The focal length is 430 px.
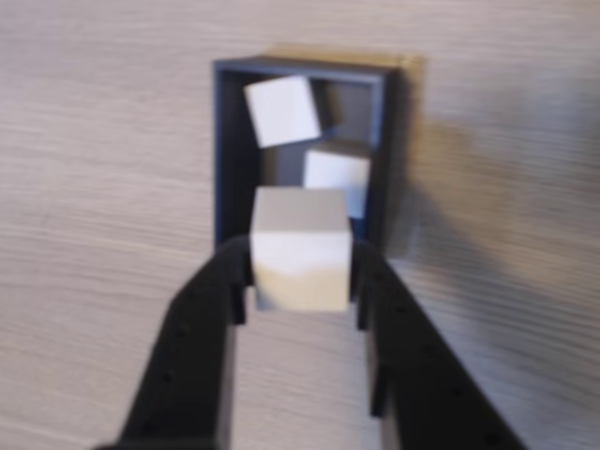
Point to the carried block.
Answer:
[300, 255]

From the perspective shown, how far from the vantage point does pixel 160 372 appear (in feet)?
0.239

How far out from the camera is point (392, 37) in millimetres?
155

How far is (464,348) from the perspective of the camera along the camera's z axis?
6.79 inches

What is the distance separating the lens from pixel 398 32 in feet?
0.506
